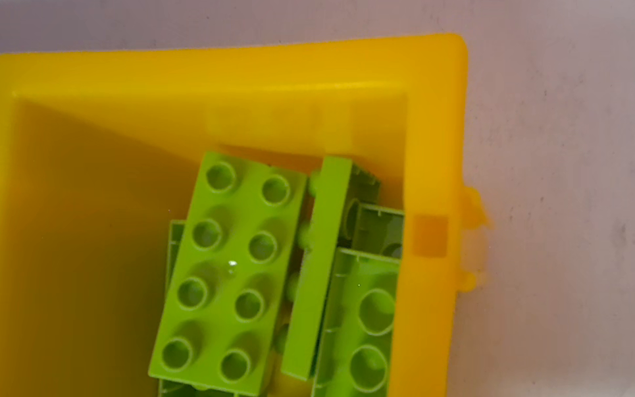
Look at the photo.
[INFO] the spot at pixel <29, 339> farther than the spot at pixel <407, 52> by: 4.3 cm
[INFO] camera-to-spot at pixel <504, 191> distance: 14.2 cm
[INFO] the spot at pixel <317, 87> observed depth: 10.3 cm
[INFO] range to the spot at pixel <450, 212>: 8.1 cm
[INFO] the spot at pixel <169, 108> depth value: 12.7 cm
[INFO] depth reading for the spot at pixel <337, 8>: 18.3 cm
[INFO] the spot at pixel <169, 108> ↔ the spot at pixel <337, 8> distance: 8.7 cm
